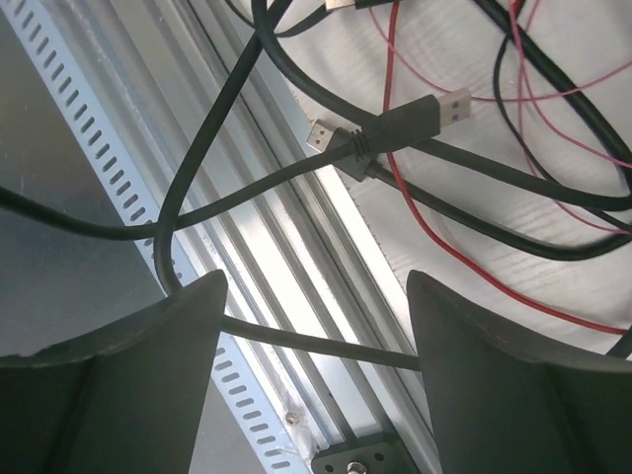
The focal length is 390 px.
The camera is separated from the surface at (118, 456) by 0.08 m.
The camera is separated from the surface at (610, 339) by 0.19 m.
The camera is separated from the surface at (349, 308) by 0.24 m.
The camera is separated from the surface at (425, 286) by 0.13 m.
